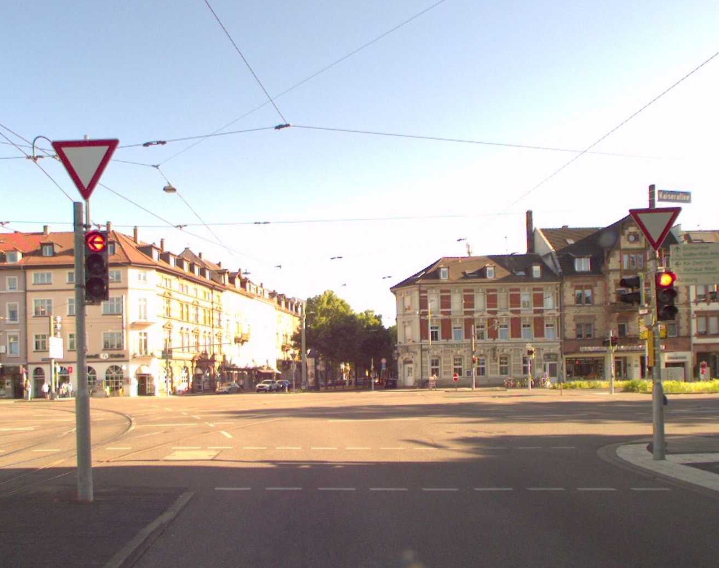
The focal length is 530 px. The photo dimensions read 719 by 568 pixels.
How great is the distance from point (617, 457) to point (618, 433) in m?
3.95

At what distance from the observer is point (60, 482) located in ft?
21.7

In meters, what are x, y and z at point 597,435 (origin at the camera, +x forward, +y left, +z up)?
(12.73, -5.41, -3.52)

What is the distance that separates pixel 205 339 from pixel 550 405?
55021mm

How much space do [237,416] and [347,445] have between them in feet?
27.5

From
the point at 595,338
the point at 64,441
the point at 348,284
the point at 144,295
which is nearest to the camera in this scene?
the point at 64,441

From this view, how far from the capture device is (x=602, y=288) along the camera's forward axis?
203 ft

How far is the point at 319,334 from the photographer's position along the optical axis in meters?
66.2

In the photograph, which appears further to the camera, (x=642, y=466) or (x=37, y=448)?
(x=37, y=448)

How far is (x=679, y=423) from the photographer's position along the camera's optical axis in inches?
609

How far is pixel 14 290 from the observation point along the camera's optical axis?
54675mm

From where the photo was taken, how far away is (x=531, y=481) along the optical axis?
748 centimetres

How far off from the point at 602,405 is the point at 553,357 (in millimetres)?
39542

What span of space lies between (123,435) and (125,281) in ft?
159

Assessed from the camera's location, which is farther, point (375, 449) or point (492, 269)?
point (492, 269)

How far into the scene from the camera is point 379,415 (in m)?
18.5

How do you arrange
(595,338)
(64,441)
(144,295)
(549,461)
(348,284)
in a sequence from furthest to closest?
(595,338)
(144,295)
(348,284)
(64,441)
(549,461)

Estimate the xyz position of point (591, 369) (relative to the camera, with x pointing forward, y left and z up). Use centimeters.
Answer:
(6273, -2542, -980)

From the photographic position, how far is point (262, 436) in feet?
39.2

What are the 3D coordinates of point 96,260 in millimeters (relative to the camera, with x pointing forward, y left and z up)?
(6059, 3115, 285)

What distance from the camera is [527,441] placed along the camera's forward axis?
11.8 meters

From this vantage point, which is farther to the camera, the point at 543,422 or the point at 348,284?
the point at 348,284

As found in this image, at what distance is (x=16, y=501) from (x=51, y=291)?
2273 inches
